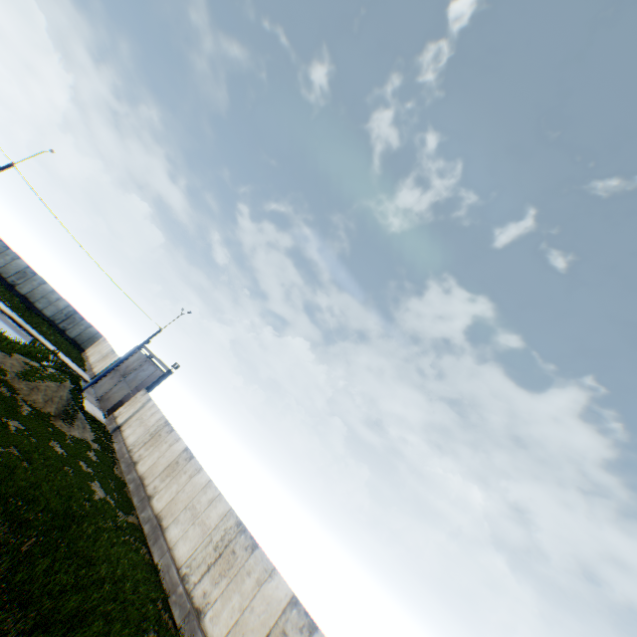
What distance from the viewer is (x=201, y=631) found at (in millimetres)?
11188

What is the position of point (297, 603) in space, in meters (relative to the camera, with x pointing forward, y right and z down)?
(10.66, -0.72, 9.55)

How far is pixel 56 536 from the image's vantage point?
10023 millimetres

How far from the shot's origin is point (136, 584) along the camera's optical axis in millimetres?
11406

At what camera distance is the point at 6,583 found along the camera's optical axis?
25.5ft

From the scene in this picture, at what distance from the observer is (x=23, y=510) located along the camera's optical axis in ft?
31.3

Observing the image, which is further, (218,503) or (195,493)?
(195,493)

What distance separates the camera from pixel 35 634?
7.02 metres

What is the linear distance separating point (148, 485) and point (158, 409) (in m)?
6.72

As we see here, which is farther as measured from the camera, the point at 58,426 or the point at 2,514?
the point at 58,426

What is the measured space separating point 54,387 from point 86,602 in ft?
44.4

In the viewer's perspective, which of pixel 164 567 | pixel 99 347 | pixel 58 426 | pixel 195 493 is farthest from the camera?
pixel 99 347

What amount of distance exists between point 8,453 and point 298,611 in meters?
11.9

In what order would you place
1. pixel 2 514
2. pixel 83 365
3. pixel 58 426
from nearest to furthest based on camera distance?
pixel 2 514 → pixel 58 426 → pixel 83 365

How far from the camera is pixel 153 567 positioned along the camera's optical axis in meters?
13.6

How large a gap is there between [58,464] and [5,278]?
36.2 metres

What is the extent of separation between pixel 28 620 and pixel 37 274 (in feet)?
144

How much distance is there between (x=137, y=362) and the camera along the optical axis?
32688 mm

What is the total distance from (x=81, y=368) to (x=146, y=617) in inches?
1243

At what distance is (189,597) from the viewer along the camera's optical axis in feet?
40.3

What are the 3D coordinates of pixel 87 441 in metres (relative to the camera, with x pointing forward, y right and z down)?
(19.27, -14.00, 7.44)

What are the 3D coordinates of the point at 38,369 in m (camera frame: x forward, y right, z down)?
(18.41, -16.19, 2.96)

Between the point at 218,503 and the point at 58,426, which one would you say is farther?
the point at 58,426
